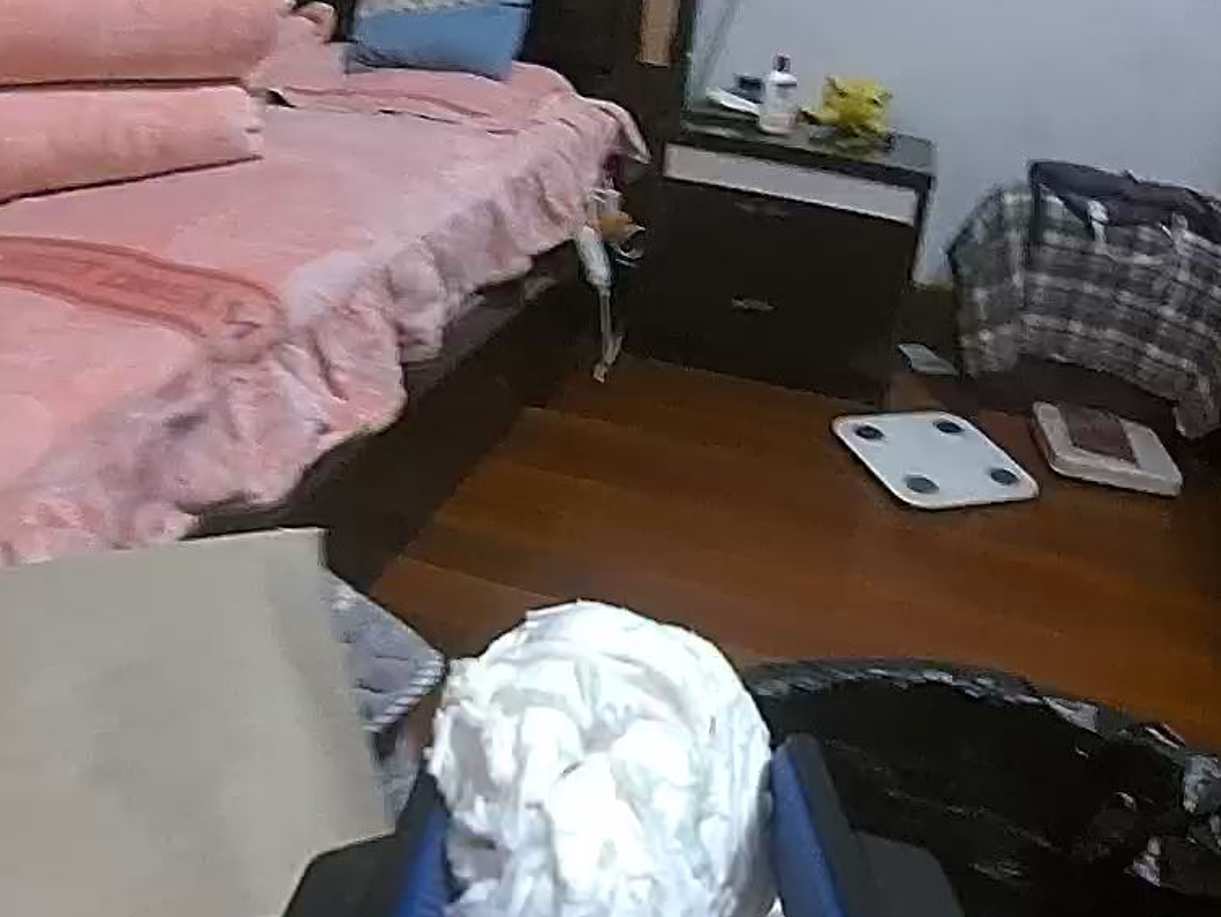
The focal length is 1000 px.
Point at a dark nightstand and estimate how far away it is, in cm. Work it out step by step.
Pixel: (778, 226)
Opposite edges: (645, 236), (915, 270)
Size in the image = sqrt((915 - 645)^2 + (270 - 236)^2) = 272 px
Physical size: about 49.7 cm
Distance = focal length * physical size / size in the image = 1000 * 49.7 / 272 = 182.7 cm
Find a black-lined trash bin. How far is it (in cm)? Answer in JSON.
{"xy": [1069, 759], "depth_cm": 38.4}
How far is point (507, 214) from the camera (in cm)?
142.6
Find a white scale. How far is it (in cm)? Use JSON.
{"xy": [933, 457], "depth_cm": 166.9}
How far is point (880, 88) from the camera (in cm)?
178.2
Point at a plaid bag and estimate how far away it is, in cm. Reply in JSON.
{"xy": [1110, 290], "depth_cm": 167.5}
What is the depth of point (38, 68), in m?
1.08
